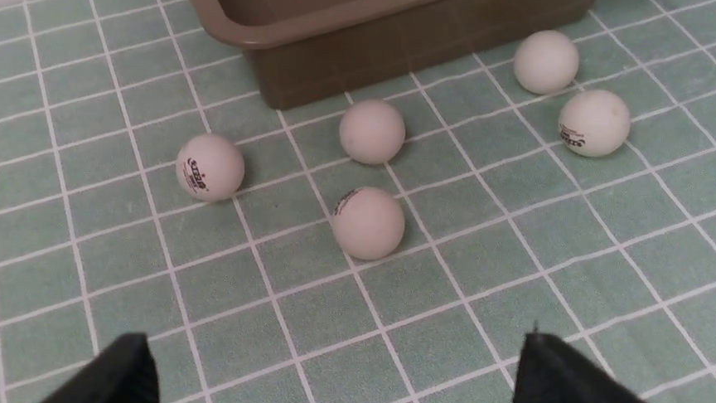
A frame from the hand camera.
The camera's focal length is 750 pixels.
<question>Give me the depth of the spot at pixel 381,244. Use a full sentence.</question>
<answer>The spot at pixel 381,244 sits 15.7 inches from the camera.</answer>
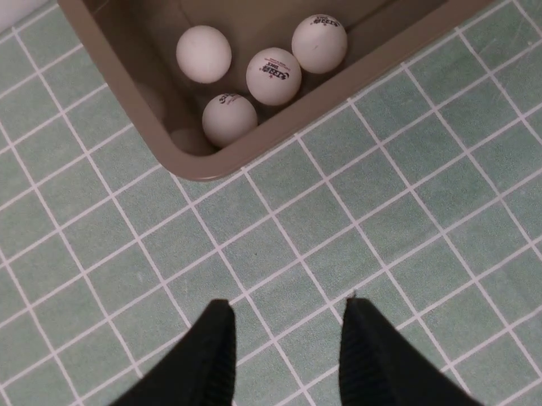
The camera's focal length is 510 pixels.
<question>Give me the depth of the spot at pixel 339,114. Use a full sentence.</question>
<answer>The spot at pixel 339,114 sits 15.1 inches from the camera.</answer>
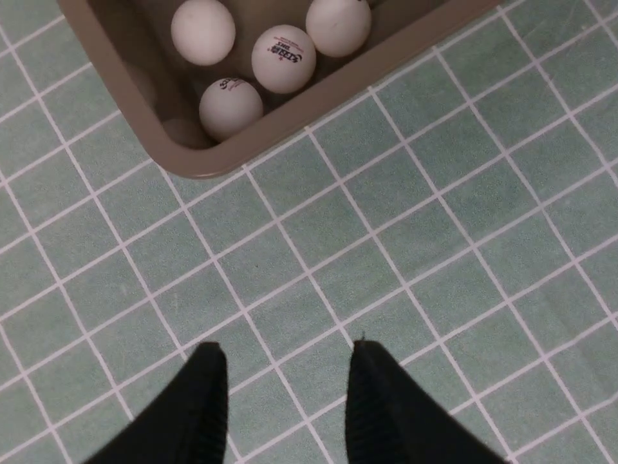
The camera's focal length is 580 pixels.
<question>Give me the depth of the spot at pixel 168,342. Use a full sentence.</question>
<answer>The spot at pixel 168,342 sits 14.5 inches from the camera.</answer>
